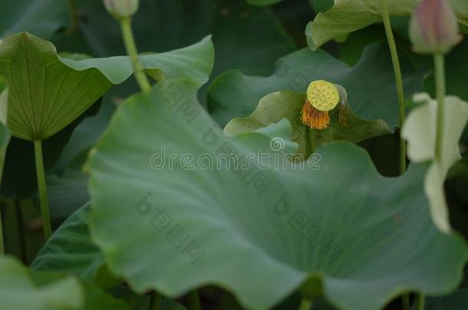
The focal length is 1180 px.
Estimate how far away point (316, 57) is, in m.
1.662
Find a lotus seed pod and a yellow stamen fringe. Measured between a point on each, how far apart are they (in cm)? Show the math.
Lotus seed pod: pixel (319, 104), depth ≈ 146.4 cm
Yellow stamen fringe: pixel (314, 117), depth ≈ 148.2 cm
Difference in the image plane ≈ 1.6 cm
Depth difference = 148.2 - 146.4 = 1.8 cm
Total distance = sqrt(difference in the image plane^2 + depth difference^2) = sqrt(1.6^2 + 1.8^2) = 2.4 cm
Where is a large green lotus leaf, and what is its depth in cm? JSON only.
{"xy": [318, 68], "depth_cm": 164.7}
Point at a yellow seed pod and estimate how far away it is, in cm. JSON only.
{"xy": [323, 95], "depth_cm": 146.5}
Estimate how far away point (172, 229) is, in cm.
113.8
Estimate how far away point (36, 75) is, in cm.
150.2
